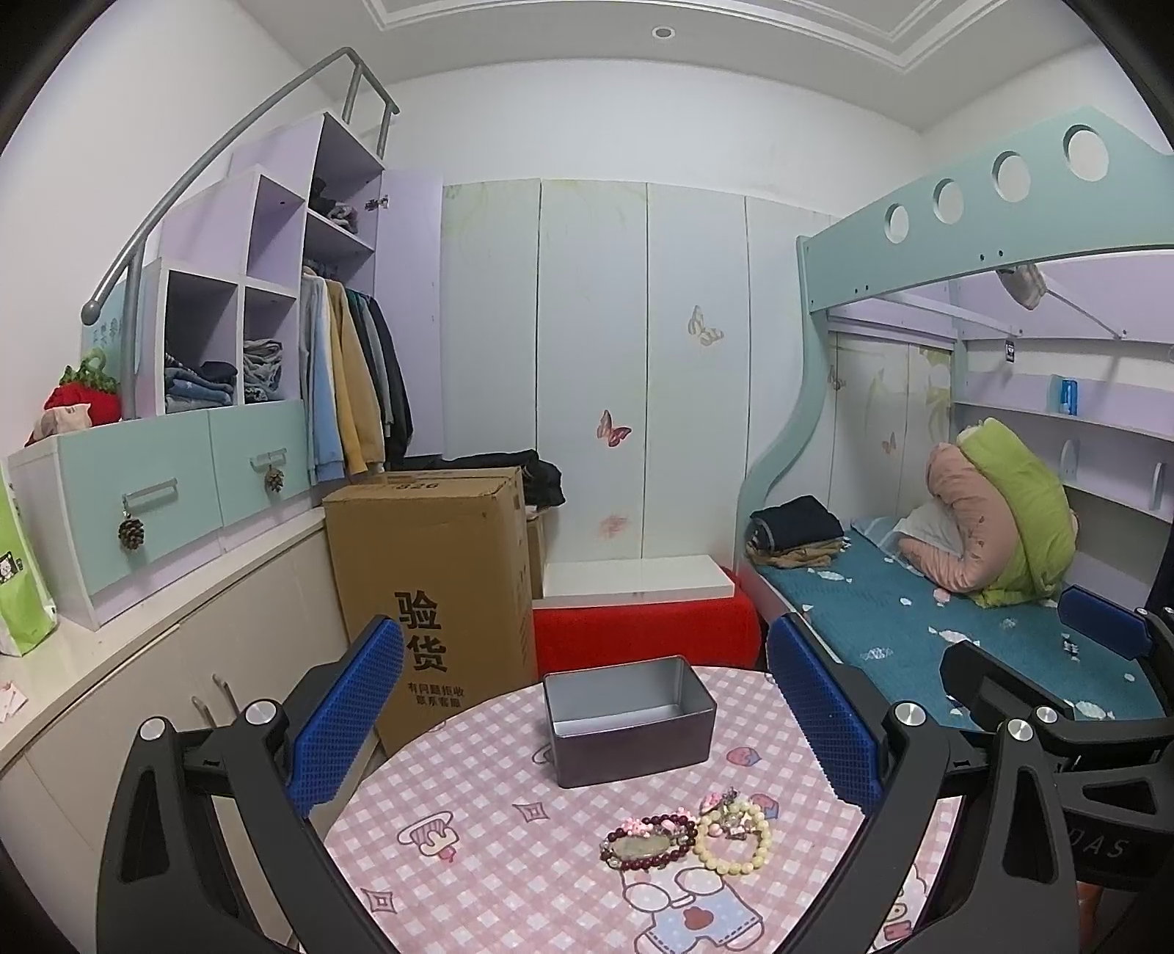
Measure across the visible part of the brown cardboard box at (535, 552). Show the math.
Real span ≈ 28.0 cm
Opposite edges: (534, 512), (538, 599)
Span in pixels = √((538 - 534)² + (599 - 512)²) = 87 px
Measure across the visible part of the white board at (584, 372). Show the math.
Real span ≈ 39.0 cm
Opposite edges: (538, 372), (645, 372)
Span in pixels = 645 - 538 = 107 px
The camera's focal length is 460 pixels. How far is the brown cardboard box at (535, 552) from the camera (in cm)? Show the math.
Depth = focal length × real span / span in pixels = 460 × 28.0 / 87 = 148.0 cm
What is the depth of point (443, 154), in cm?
138.1
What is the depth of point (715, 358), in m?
1.61
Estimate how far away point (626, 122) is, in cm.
138.7
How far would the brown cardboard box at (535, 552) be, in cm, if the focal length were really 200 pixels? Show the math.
Depth = focal length × real span / span in pixels = 200 × 28.0 / 87 = 64.4 cm
